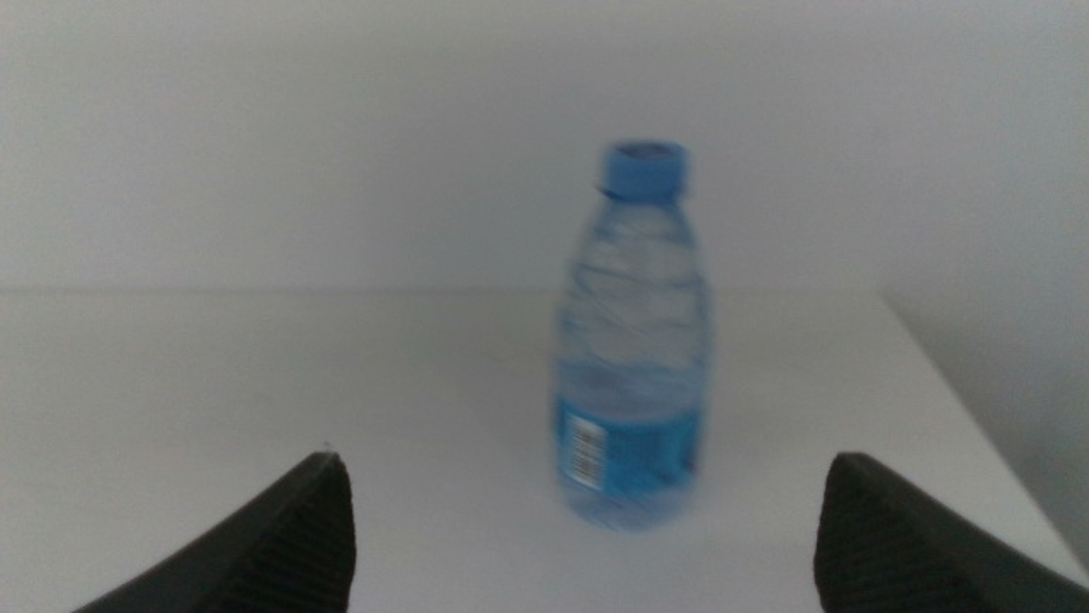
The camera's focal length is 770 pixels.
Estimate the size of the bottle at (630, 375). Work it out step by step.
Real size ≈ 16.2 cm
Edges: (621, 528), (646, 142)
Size in pixels = √((646 - 621)² + (528 - 142)²) = 387 px
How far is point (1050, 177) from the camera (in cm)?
48.9
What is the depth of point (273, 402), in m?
0.429
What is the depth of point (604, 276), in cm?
29.1
